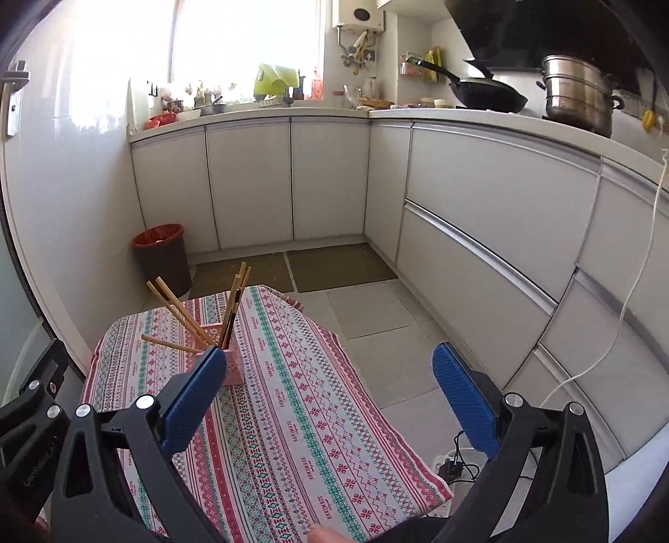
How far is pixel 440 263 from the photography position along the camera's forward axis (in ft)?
2.74

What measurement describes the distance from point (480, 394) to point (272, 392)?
1.403ft

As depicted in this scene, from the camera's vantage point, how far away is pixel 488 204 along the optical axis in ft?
1.89

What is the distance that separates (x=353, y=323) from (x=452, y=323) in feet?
1.21

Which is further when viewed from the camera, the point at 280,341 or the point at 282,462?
the point at 280,341

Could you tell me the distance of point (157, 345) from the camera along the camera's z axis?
19.41 inches

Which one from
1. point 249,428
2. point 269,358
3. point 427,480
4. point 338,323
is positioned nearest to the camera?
point 427,480

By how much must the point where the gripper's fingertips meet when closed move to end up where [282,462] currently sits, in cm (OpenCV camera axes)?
(-7.5, 24.9, 18.8)

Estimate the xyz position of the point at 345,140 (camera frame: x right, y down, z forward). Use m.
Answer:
(0.077, -0.678, 1.154)

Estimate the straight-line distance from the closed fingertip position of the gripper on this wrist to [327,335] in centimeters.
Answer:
44.9

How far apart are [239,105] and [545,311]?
1838 mm

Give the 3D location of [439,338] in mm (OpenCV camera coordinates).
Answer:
(411, 234, 896)

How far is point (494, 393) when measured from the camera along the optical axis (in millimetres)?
70

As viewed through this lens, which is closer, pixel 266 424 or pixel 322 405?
pixel 266 424

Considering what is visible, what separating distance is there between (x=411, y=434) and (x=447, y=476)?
0.19m

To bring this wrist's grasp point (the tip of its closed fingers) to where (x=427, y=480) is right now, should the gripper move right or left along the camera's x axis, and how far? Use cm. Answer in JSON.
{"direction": "right", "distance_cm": 15.0}

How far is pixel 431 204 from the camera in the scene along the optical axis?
32.56 inches

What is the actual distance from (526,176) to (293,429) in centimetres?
70.7

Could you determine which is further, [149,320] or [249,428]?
[149,320]

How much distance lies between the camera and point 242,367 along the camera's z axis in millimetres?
456

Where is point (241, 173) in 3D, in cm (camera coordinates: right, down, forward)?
(-42.3, -49.1, 110.5)

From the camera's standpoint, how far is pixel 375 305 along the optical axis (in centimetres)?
105.8

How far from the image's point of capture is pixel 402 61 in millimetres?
1119

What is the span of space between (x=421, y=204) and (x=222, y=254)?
1024 mm

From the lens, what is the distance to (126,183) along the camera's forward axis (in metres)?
0.85

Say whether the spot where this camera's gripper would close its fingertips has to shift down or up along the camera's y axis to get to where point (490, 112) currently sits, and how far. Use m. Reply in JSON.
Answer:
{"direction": "up", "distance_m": 0.446}

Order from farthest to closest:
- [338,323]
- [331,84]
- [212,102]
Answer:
[331,84], [212,102], [338,323]
